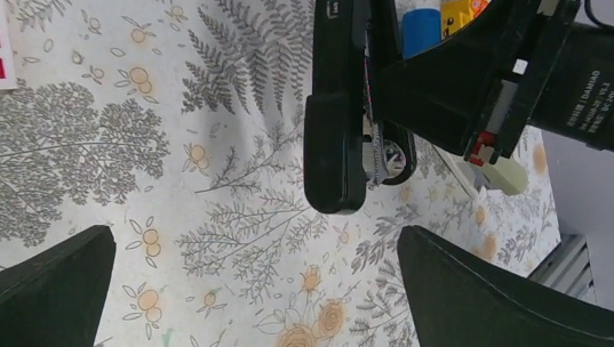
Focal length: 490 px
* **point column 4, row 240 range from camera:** 230 millimeters
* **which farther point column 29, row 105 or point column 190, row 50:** point column 190, row 50
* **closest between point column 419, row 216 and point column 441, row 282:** point column 441, row 282
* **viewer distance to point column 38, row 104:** 244 millimeters
